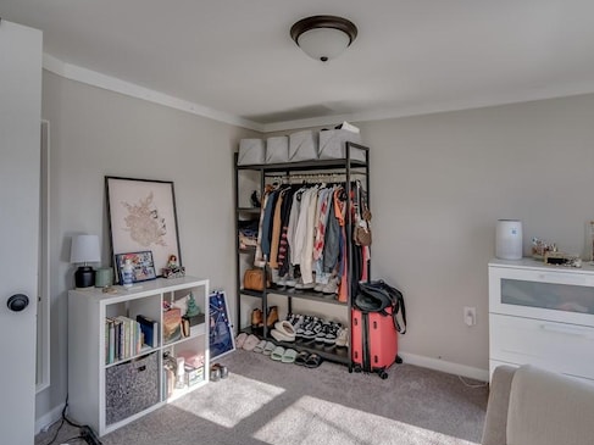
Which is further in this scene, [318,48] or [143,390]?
[143,390]

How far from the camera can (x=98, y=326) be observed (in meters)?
2.14

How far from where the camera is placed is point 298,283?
339 centimetres

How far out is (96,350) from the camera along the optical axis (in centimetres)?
215

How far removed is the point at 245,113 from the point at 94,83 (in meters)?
1.34

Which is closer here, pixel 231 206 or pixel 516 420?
pixel 516 420

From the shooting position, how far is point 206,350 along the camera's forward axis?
9.15 ft

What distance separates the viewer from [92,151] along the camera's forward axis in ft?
8.13

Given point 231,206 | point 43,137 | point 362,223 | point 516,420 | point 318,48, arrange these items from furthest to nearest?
point 231,206, point 362,223, point 43,137, point 318,48, point 516,420

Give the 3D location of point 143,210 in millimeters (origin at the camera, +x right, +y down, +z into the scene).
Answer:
(-1165, -97, 2760)

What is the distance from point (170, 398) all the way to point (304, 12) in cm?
253

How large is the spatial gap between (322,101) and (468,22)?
4.84 feet

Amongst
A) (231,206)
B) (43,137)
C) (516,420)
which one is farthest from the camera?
(231,206)

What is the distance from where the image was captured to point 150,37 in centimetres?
190

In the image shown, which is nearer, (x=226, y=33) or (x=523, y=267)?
(x=226, y=33)

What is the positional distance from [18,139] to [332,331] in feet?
8.96

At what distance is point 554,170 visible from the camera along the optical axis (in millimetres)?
2535

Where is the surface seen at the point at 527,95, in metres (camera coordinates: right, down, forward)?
(1.75, -0.96, 2.59)

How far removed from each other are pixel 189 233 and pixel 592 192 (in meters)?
3.13

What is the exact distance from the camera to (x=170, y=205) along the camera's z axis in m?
2.95

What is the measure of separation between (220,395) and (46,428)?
1019 millimetres

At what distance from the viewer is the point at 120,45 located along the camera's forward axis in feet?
6.60

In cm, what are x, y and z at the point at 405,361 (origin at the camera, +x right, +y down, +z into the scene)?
(98, 124, 318)
